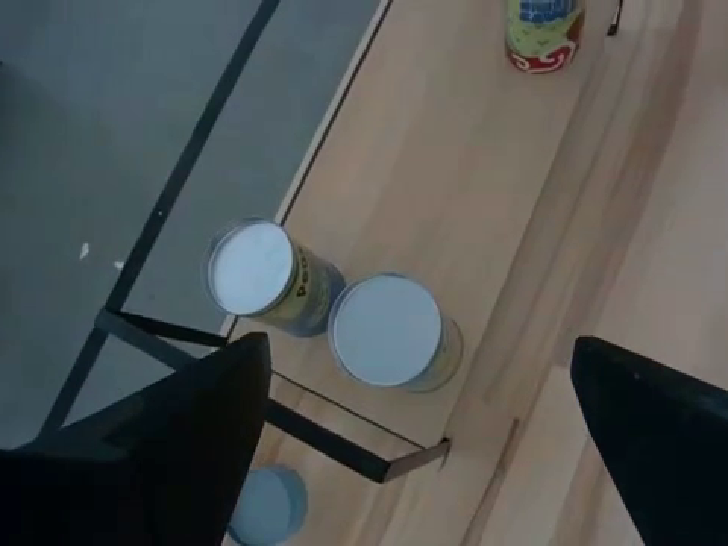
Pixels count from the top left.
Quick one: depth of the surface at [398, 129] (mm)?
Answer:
429 mm or so.
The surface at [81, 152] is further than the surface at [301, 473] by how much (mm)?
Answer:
1489 mm farther.
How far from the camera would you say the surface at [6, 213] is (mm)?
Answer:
Somewhere near 1949 mm.
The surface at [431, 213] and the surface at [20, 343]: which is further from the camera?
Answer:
That's the surface at [20, 343].
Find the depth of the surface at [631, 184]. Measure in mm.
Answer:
Looks like 395 mm.
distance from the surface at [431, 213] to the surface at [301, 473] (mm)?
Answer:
About 247 mm apart.
